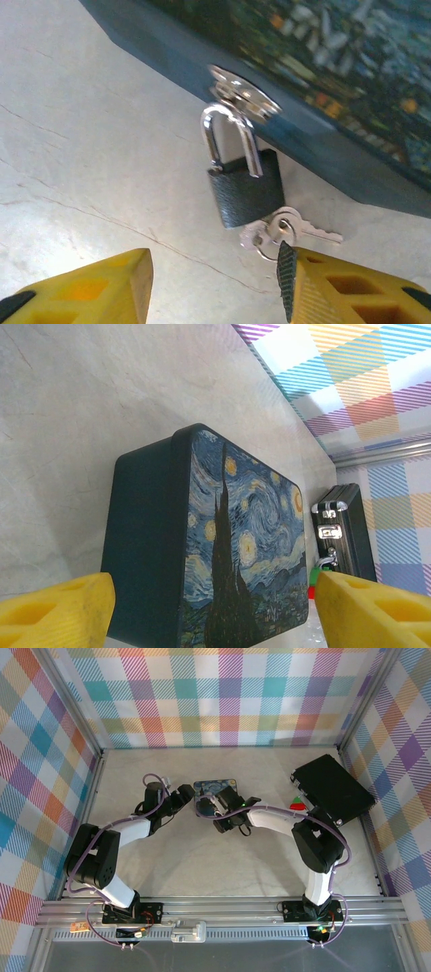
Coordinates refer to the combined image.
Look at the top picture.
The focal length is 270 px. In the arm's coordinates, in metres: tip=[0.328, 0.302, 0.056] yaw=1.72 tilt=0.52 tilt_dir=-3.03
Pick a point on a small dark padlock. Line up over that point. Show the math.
Small dark padlock: pixel (246, 192)
Where the gripper would land: (214, 237)
Offset right in the image: about 0.014 m
Offset up in the image: about 0.023 m
Image right, in the arm's axes = (cos(yaw), sin(yaw)) = (cos(1.72), sin(1.72)) = (-0.149, 0.989)
Image up, in the arm's axes = (-sin(yaw), cos(yaw)) = (-0.989, -0.149)
Move = offset right * image right + offset up * image up = 0.014 * (-0.149, 0.989) + 0.023 * (-0.989, -0.149) = (-0.025, 0.010) m
Target = tip + move = (0.328, 0.302) + (-0.025, 0.010) = (0.303, 0.312) m
Length of the move = sqrt((-0.025)^2 + 0.010^2) = 0.027 m
Already lined up (within 0.02 m)? 0.027 >= 0.02, so no
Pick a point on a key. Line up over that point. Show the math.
Key: pixel (316, 234)
Where the gripper would land: (214, 237)
Offset right in the image: about 0.052 m
Offset up in the image: about 0.001 m
Image right, in the arm's axes = (cos(yaw), sin(yaw)) = (cos(1.72), sin(1.72)) = (-0.149, 0.989)
Image up, in the arm's axes = (-sin(yaw), cos(yaw)) = (-0.989, -0.149)
Move = offset right * image right + offset up * image up = 0.052 * (-0.149, 0.989) + 0.001 * (-0.989, -0.149) = (-0.009, 0.051) m
Target = tip + move = (0.328, 0.302) + (-0.009, 0.051) = (0.319, 0.353) m
Length of the move = sqrt((-0.009)^2 + 0.051^2) = 0.052 m
Already lined up (within 0.02 m)? 0.052 >= 0.02, so no
